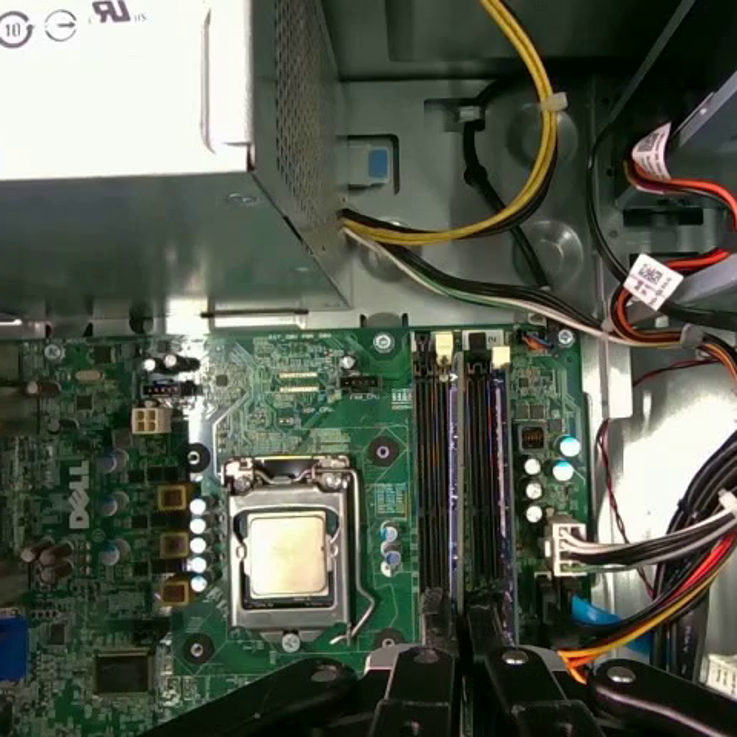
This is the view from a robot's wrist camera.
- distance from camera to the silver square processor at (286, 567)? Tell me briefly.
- I'd say 9.2 inches.
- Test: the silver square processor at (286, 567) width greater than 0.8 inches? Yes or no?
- yes
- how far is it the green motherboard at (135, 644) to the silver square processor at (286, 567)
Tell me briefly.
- The distance is about 2.7 inches.
